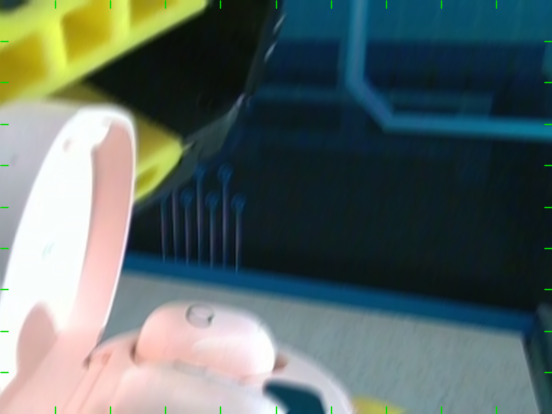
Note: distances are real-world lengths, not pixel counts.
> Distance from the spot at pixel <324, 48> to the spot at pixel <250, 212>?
approximately 223 millimeters
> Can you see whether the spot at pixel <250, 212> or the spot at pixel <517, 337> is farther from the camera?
the spot at pixel <250, 212>
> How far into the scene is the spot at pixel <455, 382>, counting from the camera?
approximately 549 millimeters
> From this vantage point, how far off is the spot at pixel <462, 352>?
approximately 596 millimeters
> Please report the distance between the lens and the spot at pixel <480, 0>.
approximately 603 millimeters
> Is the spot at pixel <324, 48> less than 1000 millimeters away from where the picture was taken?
yes
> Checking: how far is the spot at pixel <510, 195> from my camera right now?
approximately 654 millimeters
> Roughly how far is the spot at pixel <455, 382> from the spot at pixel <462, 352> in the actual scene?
approximately 54 millimeters
